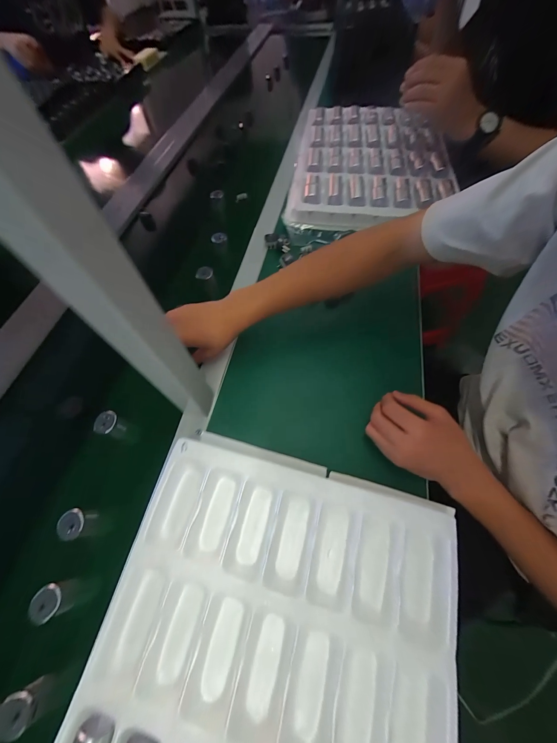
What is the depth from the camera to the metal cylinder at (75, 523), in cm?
32.7
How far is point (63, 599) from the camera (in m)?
0.290
